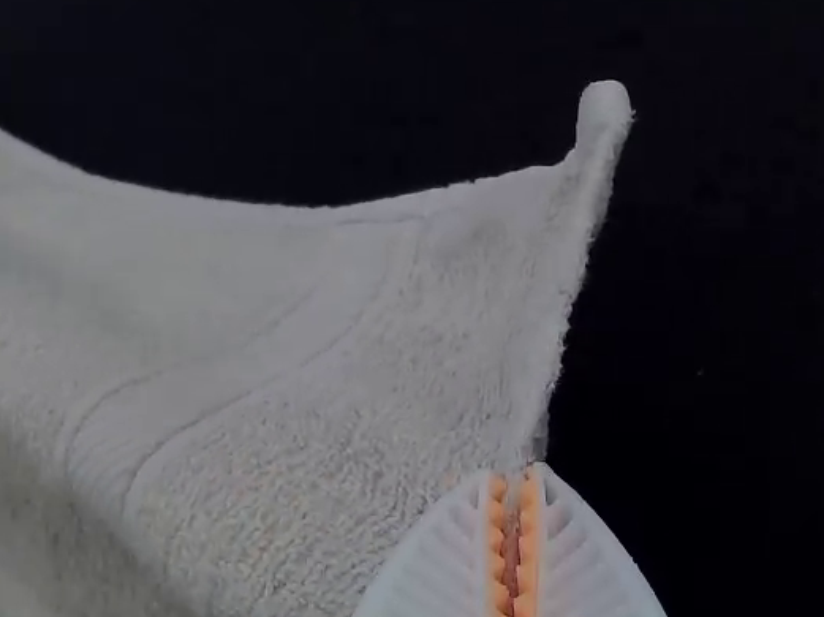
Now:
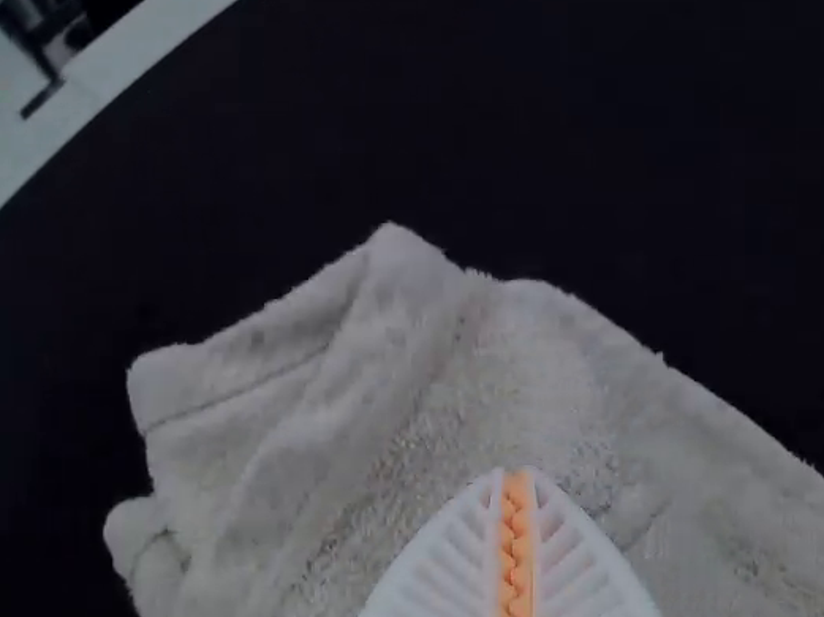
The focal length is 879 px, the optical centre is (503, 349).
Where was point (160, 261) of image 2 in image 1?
out of view
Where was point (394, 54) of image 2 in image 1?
out of view
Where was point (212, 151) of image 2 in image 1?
out of view
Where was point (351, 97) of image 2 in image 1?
out of view
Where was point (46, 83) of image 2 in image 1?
out of view
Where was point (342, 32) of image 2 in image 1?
out of view
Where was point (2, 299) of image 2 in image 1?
out of view
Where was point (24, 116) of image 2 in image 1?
out of view
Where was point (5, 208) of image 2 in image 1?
out of view
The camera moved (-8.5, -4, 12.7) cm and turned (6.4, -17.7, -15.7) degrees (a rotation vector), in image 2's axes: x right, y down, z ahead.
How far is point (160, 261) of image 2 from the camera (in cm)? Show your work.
Match in image 1: out of view, so can't triangulate
Estimated depth ≈ 31.1 cm
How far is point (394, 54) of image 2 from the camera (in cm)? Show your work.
Match in image 1: out of view, so can't triangulate
Estimated depth ≈ 35.0 cm
